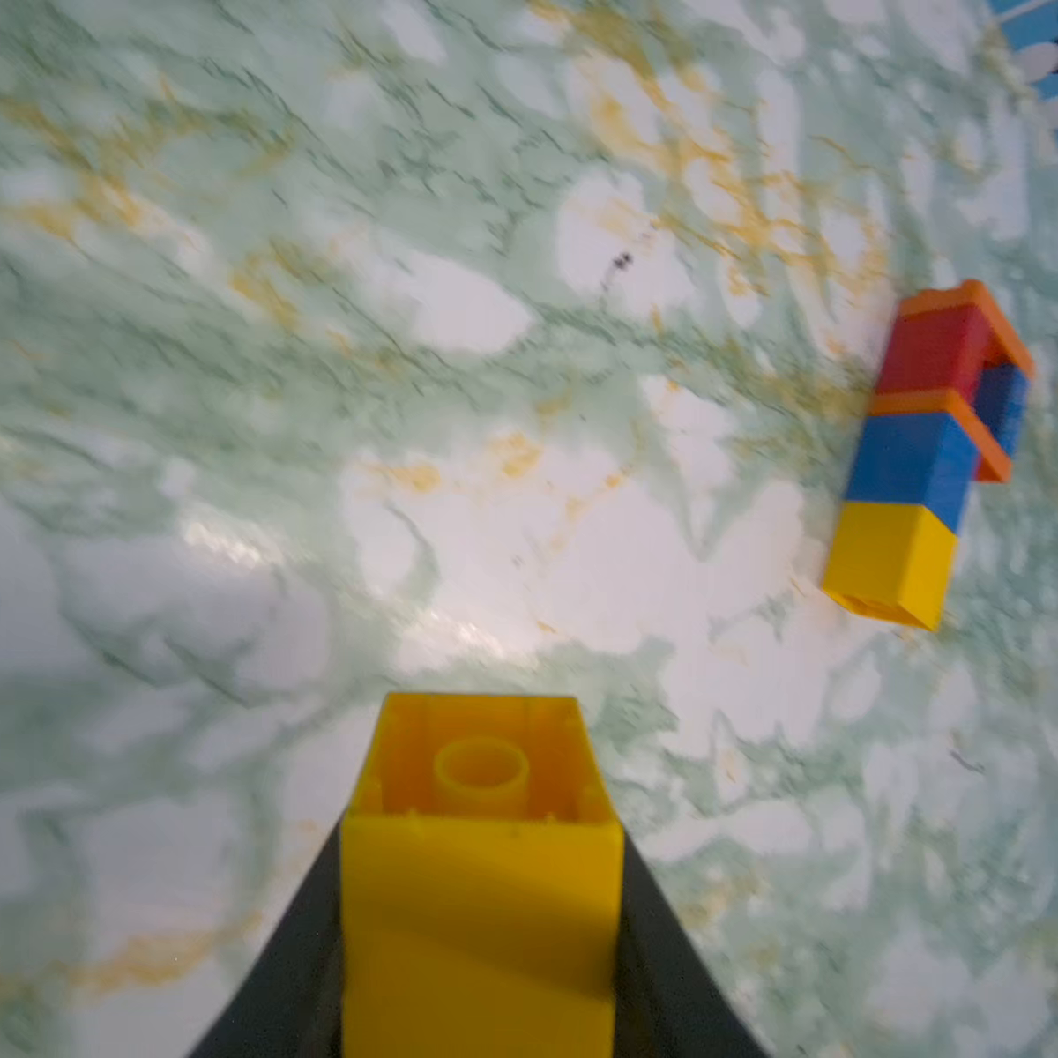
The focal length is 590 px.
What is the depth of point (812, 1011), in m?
0.260
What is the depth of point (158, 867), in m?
0.133
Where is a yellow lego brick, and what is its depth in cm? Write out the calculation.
Location: (481, 839)
Edges: (341, 875), (621, 875)
Size in pixels = 621 - 341 = 280 px
True size ≈ 3.2 cm
Distance from the camera = focal length * true size / size in pixels = 590 * 3.2 / 280 = 6.7 cm
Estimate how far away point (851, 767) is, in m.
0.267
